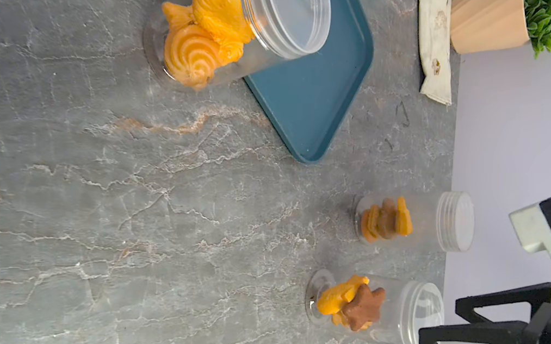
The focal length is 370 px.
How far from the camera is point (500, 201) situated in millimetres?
731

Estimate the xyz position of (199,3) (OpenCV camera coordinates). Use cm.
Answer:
(-4.8, -9.7, 23.9)

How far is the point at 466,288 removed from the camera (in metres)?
0.723

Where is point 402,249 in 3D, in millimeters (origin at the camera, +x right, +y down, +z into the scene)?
(195, 115, 574)

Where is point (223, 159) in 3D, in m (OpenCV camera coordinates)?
(-0.047, -0.009, 0.323)

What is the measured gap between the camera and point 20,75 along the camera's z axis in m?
0.214

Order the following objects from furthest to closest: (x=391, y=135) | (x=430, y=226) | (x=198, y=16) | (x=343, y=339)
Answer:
(x=391, y=135)
(x=343, y=339)
(x=430, y=226)
(x=198, y=16)

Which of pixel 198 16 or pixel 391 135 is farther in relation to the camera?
pixel 391 135

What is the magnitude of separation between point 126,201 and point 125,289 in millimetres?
59

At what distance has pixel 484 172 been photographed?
760mm

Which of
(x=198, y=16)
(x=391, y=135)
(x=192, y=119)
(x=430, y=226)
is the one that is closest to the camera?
(x=198, y=16)

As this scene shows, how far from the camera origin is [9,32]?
0.212 meters

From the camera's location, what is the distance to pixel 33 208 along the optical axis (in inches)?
8.33

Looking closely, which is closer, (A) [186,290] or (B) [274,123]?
(A) [186,290]

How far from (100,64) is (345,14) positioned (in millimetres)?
321

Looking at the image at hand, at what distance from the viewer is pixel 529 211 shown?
0.255 m

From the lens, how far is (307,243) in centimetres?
40.2

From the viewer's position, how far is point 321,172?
0.429m

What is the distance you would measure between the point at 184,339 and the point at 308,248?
172 millimetres

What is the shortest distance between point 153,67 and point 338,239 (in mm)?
282

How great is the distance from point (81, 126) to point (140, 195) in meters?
0.059

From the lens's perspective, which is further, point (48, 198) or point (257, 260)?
point (257, 260)

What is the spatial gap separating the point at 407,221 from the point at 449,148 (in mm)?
353
